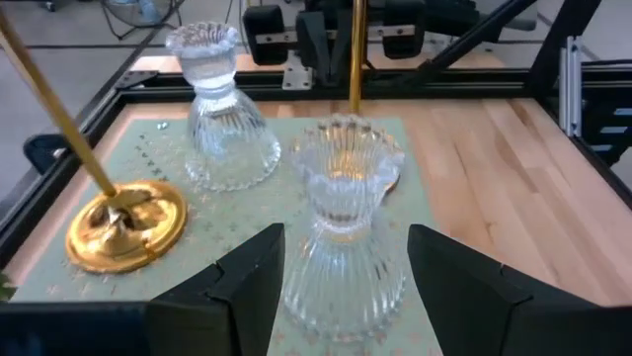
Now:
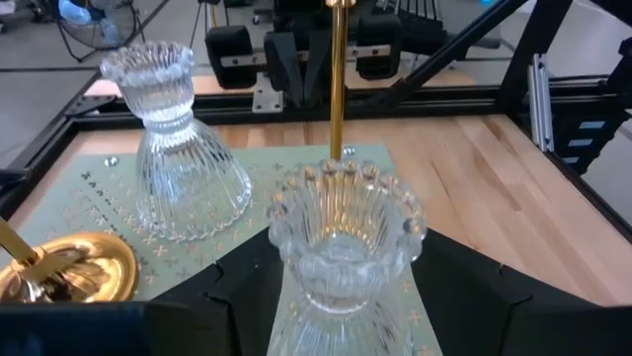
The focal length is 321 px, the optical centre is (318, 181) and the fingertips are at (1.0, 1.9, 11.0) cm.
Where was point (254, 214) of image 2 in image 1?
[282, 172]
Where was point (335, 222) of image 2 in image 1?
[340, 163]
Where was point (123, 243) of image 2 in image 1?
[176, 190]
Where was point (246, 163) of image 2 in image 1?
[276, 130]
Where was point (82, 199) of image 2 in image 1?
[140, 155]
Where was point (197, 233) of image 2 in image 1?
[234, 185]
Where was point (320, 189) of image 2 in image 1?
[329, 136]
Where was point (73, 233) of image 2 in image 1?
[135, 181]
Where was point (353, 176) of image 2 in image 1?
[354, 127]
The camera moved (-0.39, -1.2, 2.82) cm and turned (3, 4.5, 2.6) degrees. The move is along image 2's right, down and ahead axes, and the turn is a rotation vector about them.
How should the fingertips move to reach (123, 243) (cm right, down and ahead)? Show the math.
Same point in image 1: (176, 190)
Lens distortion: small
Without the rotation = (176, 190) rotated by (-3, -4.5, -2.6) degrees = (145, 215)
Shift in y = 215 - 243 = -28 px
Pixels from centre = 215 - 181 = 34 px
Depth = (focal length · move down - pixels from centre · move ahead) / shift = (321 · (-1.2) - 34 · 2.82) / (-28) = (-385.2 - 95.88) / (-28) = -481.08 / (-28) = 17.2 cm
Right of the camera ≈ -10.6 cm
Down from the camera ≈ 3.4 cm
Offset = (right, down, depth) - fingertips = (-10.6, 3.4, 17.2) - (1.0, 1.9, 11.0) = (-11.6, 1.5, 6.2) cm
Would closing now pinch that exact spot? no
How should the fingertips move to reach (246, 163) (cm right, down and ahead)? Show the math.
Same point in image 1: (276, 130)
Lens distortion: small
Without the rotation = (276, 130) rotated by (-3, -4.5, -2.6) degrees = (248, 149)
Shift in y = 149 - 163 = -14 px
Pixels from centre = 149 - 181 = -32 px
Depth = (focal length · move down - pixels from centre · move ahead) / shift = (321 · (-1.2) - (-32) · 2.82) / (-14) = (-385.2 - (-90.24)) / (-14) = -294.96 / (-14) = 21.1 cm
Right of the camera = (x - centre x) · depth / focal length = (246 - 318) · 21.1 / 321 = -4.7 cm
Down from the camera = (y - centre y) · depth / focal length = (163 - 181) · 21.1 / 321 = -1.2 cm
Offset = (right, down, depth) - fingertips = (-4.7, -1.2, 21.1) - (1.0, 1.9, 11.0) = (-5.7, -3.1, 10.1) cm
Would closing now pinch that exact spot? no
